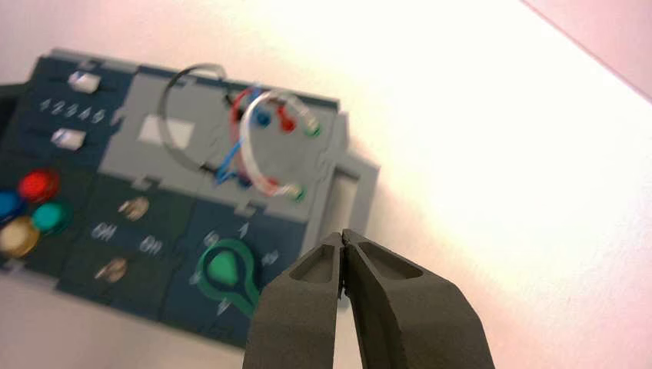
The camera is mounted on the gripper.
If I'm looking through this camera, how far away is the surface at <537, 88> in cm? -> 35.5 centimeters
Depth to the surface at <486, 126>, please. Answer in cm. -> 35.3 centimeters
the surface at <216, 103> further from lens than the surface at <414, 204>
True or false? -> false
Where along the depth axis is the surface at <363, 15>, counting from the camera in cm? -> 39.4 centimeters
